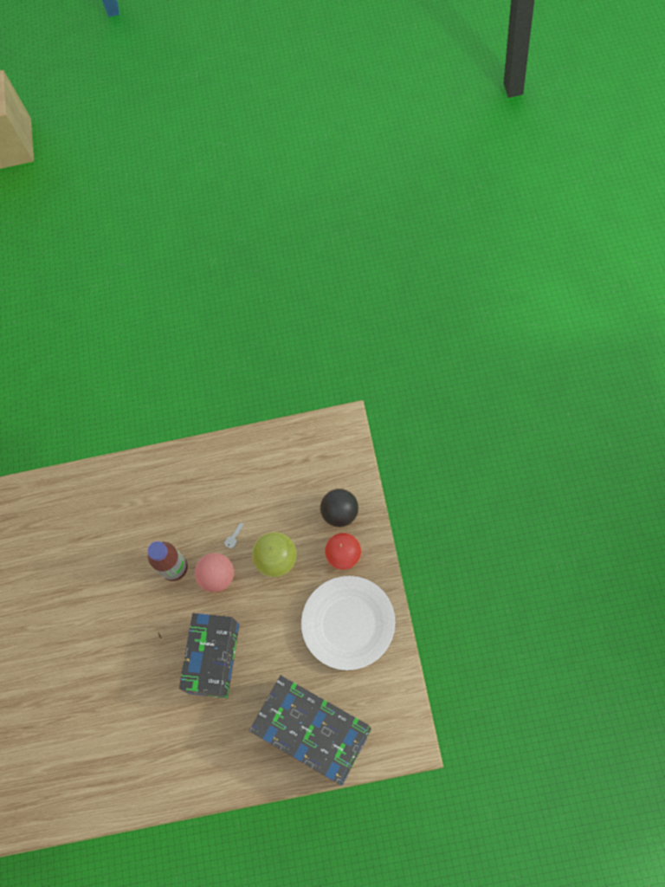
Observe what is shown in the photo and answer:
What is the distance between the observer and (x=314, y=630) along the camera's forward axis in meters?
1.572

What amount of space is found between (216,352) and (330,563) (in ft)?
3.697

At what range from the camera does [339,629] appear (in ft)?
5.168

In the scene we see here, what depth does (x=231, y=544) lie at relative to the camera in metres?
1.653

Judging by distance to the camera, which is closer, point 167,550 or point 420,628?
point 167,550

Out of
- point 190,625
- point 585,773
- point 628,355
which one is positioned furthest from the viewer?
point 628,355

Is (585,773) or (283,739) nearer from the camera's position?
(283,739)

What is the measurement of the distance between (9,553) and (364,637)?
664 mm

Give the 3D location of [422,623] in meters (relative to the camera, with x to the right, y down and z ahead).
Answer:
(0.214, 0.429, 2.232)

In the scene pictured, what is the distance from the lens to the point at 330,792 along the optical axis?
2109mm

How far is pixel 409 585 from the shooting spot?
2270 millimetres

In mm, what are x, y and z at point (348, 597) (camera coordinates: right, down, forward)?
(27, 262, 1594)

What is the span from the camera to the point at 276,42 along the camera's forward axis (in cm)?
298.0

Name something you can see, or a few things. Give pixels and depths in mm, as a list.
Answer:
- bottle [167,560]: 1561 mm
- ball [214,572]: 1572 mm

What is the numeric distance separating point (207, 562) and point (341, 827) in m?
0.853

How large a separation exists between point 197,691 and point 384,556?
38.6 cm

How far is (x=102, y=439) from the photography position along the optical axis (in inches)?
98.62

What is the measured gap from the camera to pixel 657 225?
2.582 m
